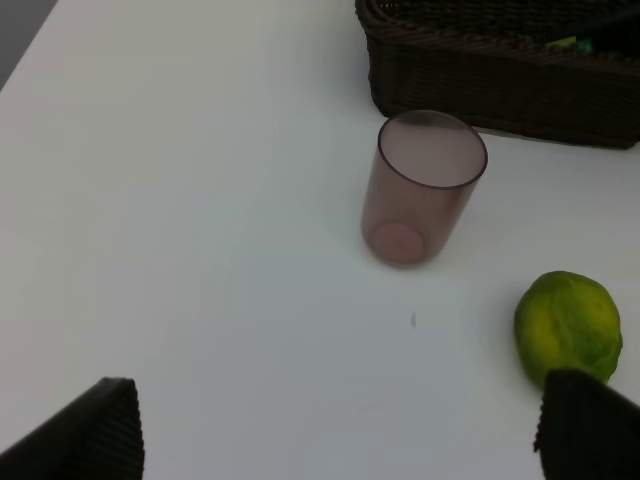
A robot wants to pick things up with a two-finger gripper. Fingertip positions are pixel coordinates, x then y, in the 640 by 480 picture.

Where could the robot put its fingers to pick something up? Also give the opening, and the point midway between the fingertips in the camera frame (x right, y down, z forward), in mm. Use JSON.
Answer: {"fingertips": [[355, 157], [489, 201]], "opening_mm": 90, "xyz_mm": [62, -42, 391]}

